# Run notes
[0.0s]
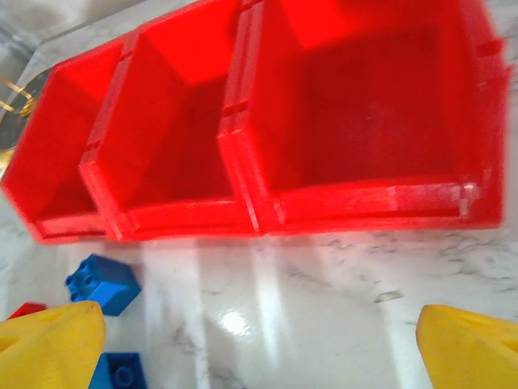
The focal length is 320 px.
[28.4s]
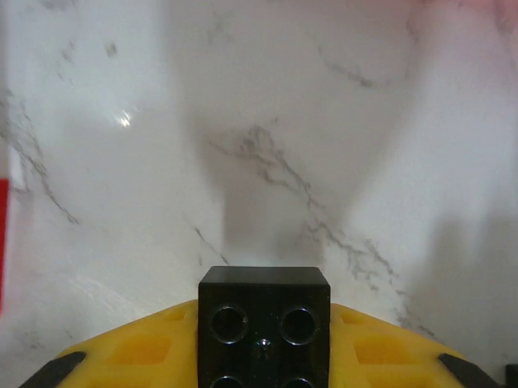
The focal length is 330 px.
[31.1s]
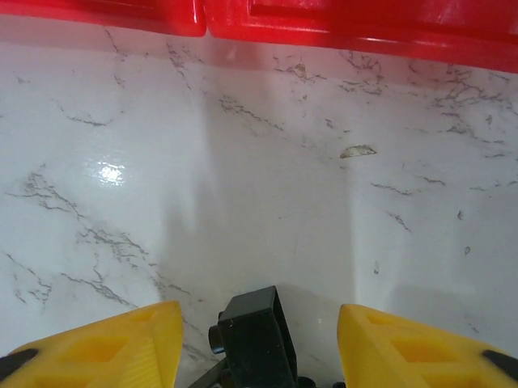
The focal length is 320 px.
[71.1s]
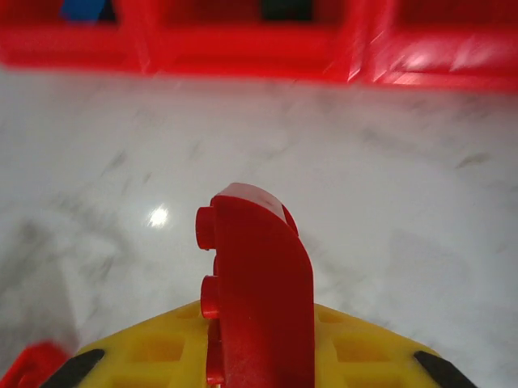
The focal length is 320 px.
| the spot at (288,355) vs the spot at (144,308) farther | the spot at (144,308) |
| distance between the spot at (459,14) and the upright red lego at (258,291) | 214 mm |
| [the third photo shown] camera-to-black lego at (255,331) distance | 103 mm |
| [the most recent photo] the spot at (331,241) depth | 188 mm |
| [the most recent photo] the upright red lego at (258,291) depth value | 65 mm |
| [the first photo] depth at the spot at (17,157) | 285 mm |
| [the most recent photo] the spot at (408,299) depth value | 176 mm |
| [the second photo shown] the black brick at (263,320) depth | 79 mm |
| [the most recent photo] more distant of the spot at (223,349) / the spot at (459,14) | the spot at (459,14) |
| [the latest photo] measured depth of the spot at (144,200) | 215 mm |
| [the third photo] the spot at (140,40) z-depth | 143 mm |
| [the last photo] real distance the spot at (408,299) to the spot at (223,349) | 146 mm |
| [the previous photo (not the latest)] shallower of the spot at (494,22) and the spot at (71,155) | the spot at (494,22) |
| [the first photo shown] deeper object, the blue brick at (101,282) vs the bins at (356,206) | the blue brick |
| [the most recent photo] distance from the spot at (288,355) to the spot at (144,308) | 166 mm |
